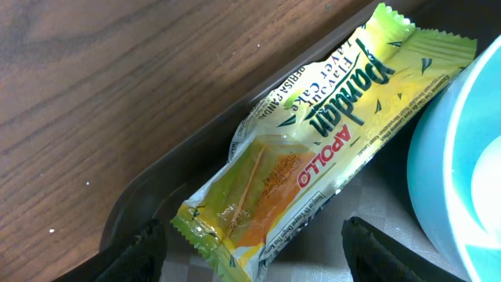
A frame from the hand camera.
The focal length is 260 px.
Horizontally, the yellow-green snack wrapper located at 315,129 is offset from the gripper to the right.
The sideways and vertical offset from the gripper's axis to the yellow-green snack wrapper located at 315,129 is 2.9 cm to the right and 2.7 cm up.
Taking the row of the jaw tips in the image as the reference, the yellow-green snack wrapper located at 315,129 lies above it.
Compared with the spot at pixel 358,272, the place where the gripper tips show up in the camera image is higher.
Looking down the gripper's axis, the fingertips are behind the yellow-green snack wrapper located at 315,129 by 3.3 cm.
